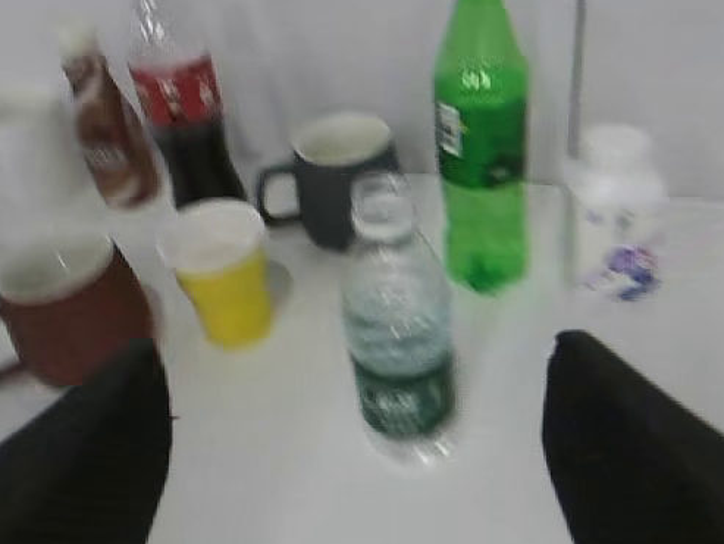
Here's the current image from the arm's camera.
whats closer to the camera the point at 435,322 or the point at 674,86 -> point at 435,322
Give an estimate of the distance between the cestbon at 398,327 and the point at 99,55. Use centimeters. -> 41.5
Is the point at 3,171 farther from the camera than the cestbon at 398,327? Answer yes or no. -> Yes.
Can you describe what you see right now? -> I see a white surface holding several bottles, a few mugs and a yellow and white cup, with two dark gripper fingers at the lower edges of the view.
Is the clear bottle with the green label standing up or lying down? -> The clear bottle with the green label is standing upright.
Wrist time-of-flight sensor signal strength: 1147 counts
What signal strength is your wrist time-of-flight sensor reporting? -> My wrist time-of-flight sensor is reporting a signal strength of 1147 counts.
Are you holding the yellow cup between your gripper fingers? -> No, it isn't gripped.
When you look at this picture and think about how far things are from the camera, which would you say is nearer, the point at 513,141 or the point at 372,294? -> point at 372,294
